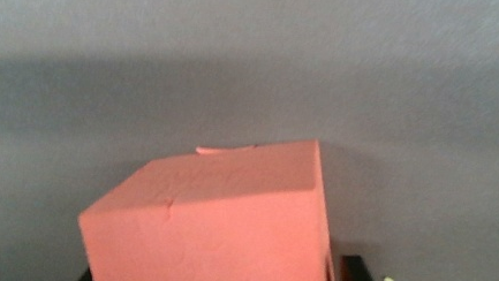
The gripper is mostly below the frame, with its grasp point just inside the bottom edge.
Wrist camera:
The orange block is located 2.3 inches from the end effector's fingertips.
